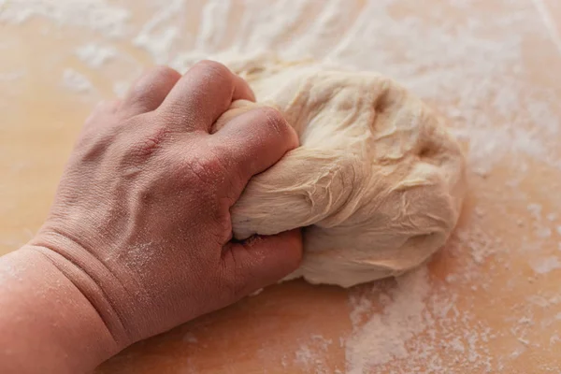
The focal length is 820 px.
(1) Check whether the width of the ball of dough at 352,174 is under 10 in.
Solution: yes
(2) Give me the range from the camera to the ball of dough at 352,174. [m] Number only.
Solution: 0.480
